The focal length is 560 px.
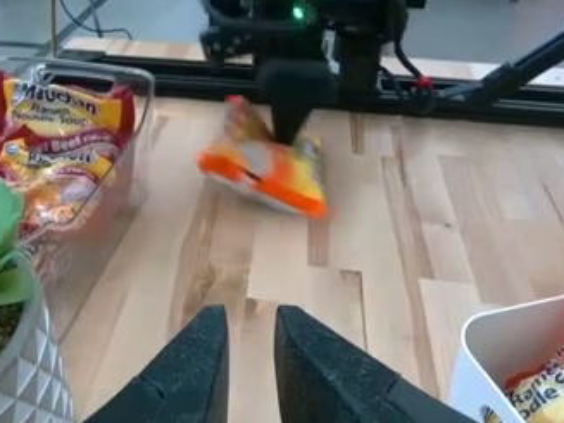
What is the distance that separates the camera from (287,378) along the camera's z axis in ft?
0.307

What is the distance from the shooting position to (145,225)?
1.561ft

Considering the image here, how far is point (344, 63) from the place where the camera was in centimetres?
65.2

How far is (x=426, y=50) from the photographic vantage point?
10.355 feet

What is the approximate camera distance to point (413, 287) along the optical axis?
0.445 m

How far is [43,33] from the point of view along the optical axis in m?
3.189

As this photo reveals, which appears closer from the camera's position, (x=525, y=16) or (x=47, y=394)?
(x=47, y=394)

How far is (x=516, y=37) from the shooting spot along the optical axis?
134.02 inches

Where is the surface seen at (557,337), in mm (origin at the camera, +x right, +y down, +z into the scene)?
(153, 71, 335)

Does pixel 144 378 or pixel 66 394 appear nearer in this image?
pixel 144 378

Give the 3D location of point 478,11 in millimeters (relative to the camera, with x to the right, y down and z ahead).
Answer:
(1210, -1250, 3744)

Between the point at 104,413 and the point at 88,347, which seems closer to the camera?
the point at 104,413

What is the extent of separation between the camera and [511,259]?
0.482m

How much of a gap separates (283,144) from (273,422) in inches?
10.80

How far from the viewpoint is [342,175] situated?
568mm

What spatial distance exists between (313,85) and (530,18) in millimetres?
3718

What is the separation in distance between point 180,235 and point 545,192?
13.83 inches

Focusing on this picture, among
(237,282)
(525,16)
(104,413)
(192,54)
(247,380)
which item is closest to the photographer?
(104,413)

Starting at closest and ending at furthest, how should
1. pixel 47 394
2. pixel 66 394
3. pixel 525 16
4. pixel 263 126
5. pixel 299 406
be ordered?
1. pixel 299 406
2. pixel 47 394
3. pixel 66 394
4. pixel 263 126
5. pixel 525 16

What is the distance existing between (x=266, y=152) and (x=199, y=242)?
10.6cm

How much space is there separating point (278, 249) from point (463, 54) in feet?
9.756

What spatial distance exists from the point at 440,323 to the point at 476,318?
0.369ft

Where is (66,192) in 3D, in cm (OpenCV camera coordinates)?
(-17.1, -1.5, 42.4)
